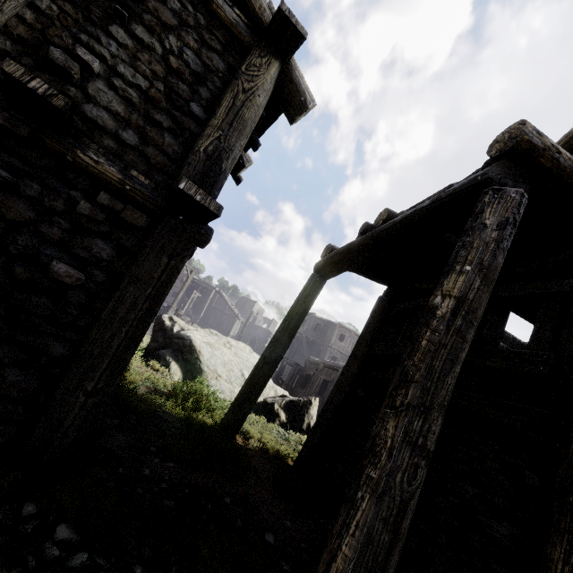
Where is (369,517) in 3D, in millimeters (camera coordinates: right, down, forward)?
(549, 1534, 1899)

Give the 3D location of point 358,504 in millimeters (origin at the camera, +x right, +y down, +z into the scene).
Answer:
(497, 1503, 1975)

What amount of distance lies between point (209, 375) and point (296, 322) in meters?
5.53

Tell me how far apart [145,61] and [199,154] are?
3.97 ft

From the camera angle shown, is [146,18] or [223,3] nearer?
[146,18]

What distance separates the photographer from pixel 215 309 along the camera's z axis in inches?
1911

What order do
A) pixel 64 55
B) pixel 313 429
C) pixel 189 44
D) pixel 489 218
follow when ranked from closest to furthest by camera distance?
pixel 489 218, pixel 64 55, pixel 189 44, pixel 313 429

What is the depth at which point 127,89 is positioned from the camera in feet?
10.8

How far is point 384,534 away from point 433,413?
85 cm

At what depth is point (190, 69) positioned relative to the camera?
12.1ft

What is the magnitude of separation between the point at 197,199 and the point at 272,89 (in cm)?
256

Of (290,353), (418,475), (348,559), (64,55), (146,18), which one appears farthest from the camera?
(290,353)

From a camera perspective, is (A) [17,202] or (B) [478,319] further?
(A) [17,202]

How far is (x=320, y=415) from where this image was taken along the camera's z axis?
677 cm

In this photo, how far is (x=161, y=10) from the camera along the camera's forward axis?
3.54m

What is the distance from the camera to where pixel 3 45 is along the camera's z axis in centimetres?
272

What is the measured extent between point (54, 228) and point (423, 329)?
11.8ft

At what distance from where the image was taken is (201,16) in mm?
3822

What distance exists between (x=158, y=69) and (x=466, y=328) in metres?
4.38

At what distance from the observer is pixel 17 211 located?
2.70m

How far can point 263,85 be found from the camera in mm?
4074

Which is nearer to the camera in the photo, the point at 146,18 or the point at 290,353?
the point at 146,18

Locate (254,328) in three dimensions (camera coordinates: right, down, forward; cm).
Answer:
(-684, 895, 6162)
